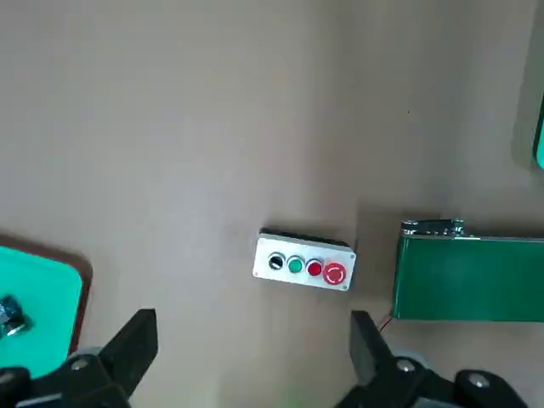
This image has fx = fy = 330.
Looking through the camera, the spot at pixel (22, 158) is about 0.592 metres away.
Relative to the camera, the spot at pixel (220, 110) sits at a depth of 0.582 metres.
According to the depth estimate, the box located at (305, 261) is 0.562 metres from the camera.
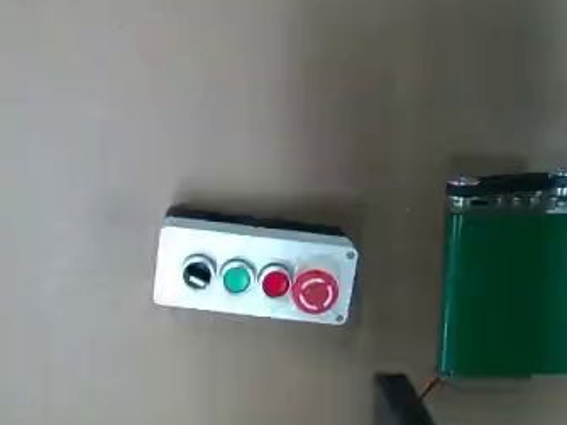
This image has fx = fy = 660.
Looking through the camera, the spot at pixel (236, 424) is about 0.676 metres away.
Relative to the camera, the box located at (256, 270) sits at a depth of 0.564 metres.
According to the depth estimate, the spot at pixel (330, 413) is 0.684 metres from the camera.
